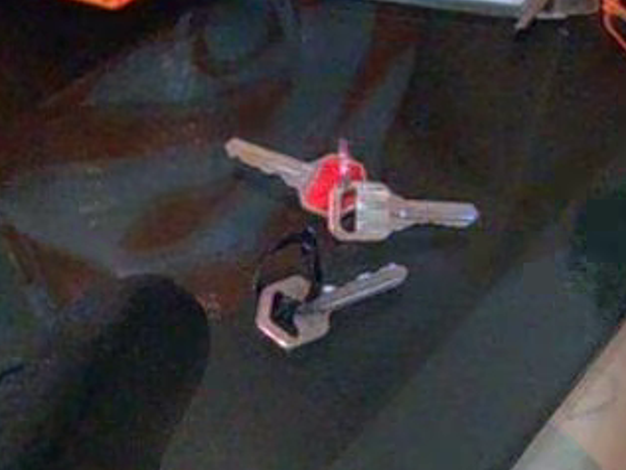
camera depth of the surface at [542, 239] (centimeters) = 25.1
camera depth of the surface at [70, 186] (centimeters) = 27.3
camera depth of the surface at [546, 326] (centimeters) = 23.7
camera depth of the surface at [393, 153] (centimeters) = 26.9
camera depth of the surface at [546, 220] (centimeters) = 25.4
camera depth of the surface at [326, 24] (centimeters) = 30.1
